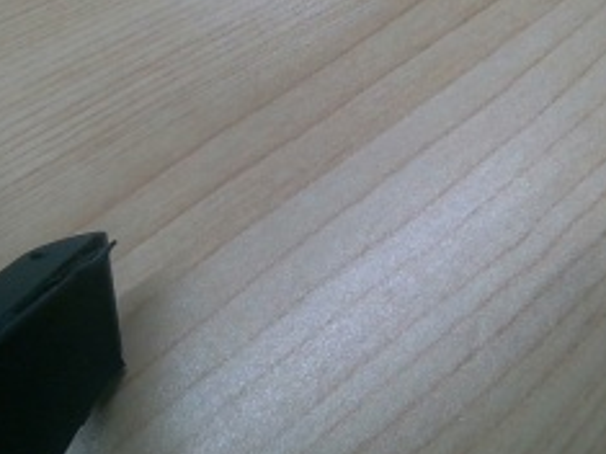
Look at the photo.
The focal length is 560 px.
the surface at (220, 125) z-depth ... 0.119 metres.
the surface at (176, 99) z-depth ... 0.122 metres.
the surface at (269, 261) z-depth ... 0.105 metres.
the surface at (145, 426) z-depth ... 0.093 metres.
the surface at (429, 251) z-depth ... 0.104 metres.
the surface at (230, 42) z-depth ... 0.129 metres.
